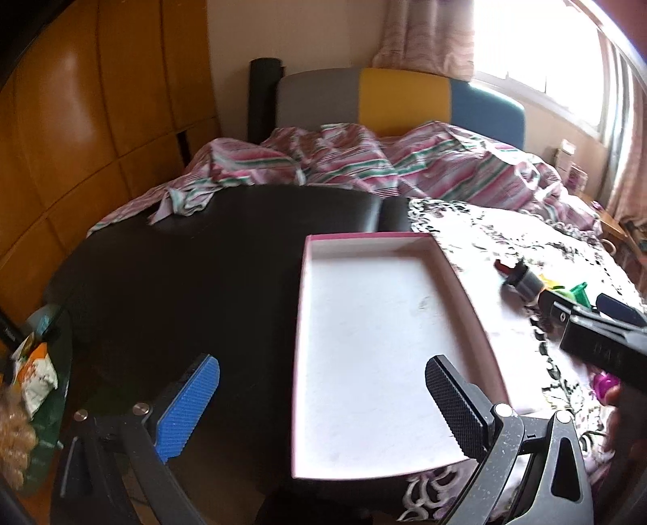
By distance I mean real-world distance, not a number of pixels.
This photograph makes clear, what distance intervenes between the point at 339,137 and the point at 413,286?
698 millimetres

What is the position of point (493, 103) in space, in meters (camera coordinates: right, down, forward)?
(0.711, -0.739, 0.633)

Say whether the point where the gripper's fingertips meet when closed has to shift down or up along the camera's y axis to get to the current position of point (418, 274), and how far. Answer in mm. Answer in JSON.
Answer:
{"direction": "up", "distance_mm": 45}

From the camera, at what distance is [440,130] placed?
66.5 centimetres

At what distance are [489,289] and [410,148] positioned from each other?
572 millimetres

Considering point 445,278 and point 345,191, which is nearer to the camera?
point 445,278

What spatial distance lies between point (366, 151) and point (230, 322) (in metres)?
0.63

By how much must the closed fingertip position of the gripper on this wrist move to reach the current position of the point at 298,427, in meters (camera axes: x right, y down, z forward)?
(-0.018, 0.080, 0.042)

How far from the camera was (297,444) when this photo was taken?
0.16m

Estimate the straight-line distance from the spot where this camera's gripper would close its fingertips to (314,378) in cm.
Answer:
11.0

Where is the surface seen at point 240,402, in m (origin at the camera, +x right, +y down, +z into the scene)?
(-0.078, 0.117, 0.212)

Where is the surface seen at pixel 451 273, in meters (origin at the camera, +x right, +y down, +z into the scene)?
(0.165, -0.011, 0.286)

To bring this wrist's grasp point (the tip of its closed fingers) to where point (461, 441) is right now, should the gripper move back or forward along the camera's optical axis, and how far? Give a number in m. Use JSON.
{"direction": "back", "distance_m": 0.065}

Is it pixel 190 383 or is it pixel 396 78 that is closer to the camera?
pixel 190 383

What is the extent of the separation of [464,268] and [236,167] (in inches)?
25.36

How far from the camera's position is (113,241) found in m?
0.47

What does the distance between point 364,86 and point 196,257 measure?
0.93 meters

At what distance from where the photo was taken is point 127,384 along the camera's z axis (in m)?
0.22

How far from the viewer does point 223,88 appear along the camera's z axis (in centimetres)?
103.9

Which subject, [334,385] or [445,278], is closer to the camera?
[334,385]

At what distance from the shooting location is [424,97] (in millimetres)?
720

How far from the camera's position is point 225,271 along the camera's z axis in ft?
1.16

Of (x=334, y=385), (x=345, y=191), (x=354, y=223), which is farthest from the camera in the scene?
(x=345, y=191)

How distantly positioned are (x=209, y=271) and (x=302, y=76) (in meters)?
1.01

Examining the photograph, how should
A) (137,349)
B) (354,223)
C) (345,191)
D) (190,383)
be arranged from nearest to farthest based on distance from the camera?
1. (190,383)
2. (137,349)
3. (354,223)
4. (345,191)

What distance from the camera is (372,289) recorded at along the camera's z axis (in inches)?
11.94

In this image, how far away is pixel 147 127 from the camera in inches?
28.62
